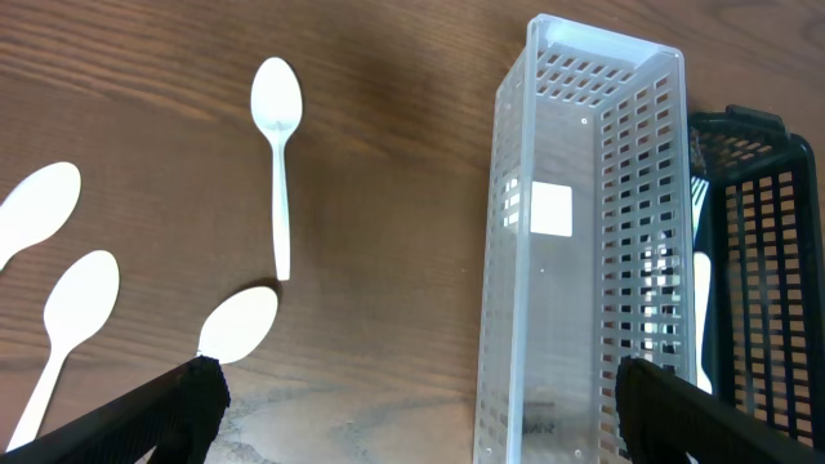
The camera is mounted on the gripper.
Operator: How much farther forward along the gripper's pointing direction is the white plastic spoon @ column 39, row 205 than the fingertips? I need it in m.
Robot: Approx. 0.188 m.
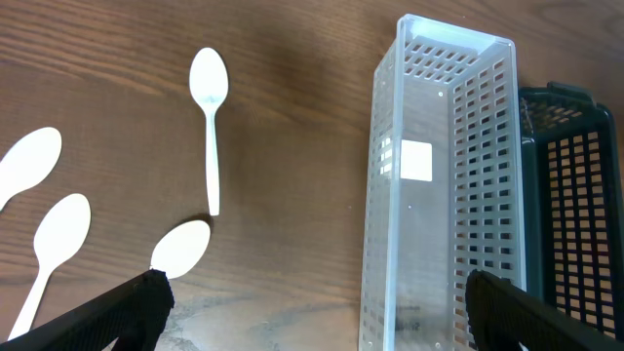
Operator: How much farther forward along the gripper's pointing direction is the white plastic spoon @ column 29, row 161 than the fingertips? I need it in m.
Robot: Approx. 0.187 m.
